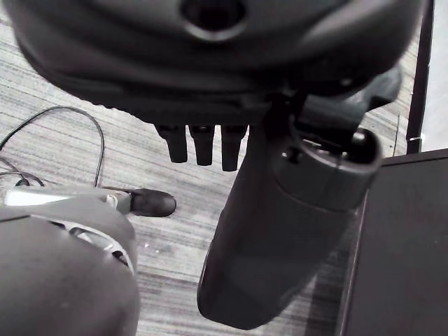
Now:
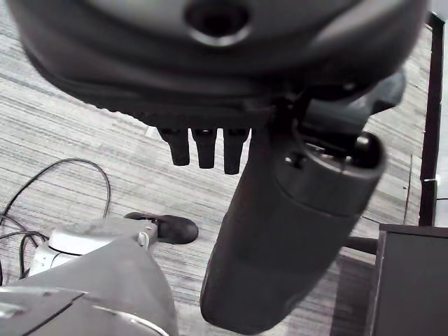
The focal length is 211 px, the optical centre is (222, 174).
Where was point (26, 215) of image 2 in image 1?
[19, 156]
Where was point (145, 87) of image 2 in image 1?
on the gripper
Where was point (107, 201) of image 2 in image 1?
moved
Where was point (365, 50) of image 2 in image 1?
on the gripper
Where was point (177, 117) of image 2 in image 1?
on the gripper
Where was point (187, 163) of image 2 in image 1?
on the gripper
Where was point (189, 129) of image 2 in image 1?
on the gripper
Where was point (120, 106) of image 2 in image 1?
on the gripper
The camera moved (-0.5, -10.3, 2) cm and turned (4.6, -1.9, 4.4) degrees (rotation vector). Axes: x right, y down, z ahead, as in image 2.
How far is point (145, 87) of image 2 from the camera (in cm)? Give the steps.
Same point in image 1: it moves with the camera, so can't triangulate
Depth ≈ 5.6 cm
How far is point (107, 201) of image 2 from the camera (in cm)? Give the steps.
Same point in image 1: it moved, so can't triangulate
Depth ≈ 6.7 cm
